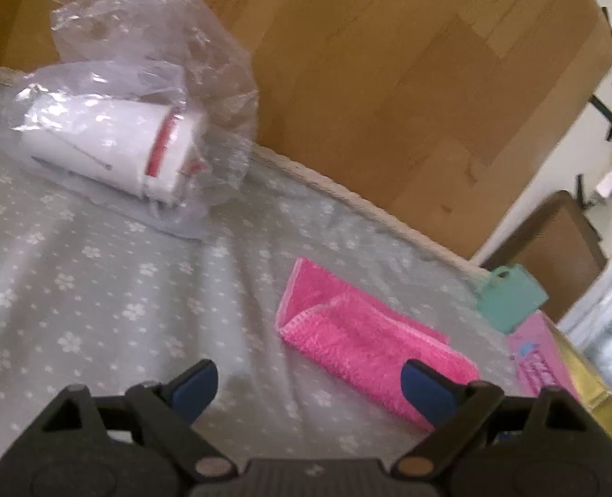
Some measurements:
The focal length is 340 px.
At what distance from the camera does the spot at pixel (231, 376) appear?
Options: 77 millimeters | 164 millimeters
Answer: 164 millimeters
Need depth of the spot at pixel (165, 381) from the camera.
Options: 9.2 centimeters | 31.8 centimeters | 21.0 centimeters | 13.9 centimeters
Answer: 13.9 centimeters
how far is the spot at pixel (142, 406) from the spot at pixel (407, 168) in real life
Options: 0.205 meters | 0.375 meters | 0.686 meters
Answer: 0.375 meters
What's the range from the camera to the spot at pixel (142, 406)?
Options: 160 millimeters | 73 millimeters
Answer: 73 millimeters
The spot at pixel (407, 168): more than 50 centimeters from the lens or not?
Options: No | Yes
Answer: No
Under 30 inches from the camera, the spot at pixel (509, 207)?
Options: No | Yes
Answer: Yes
